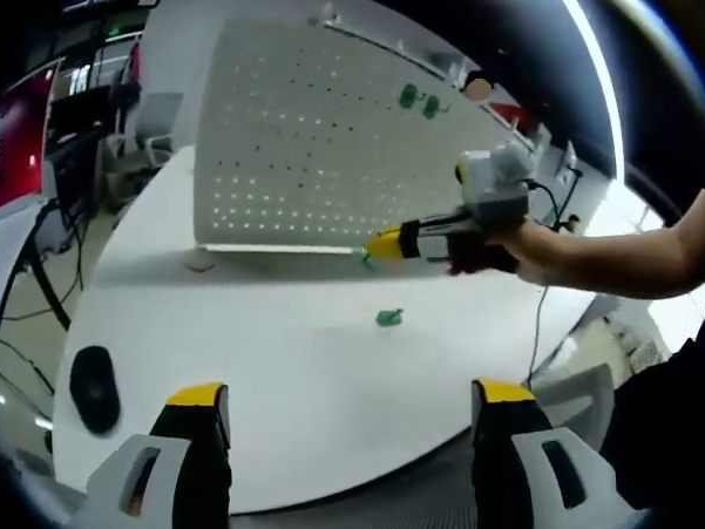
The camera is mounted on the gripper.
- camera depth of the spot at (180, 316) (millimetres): 262
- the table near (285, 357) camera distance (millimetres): 276
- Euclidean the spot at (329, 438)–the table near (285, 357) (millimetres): 110
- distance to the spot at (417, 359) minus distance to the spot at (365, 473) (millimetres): 146
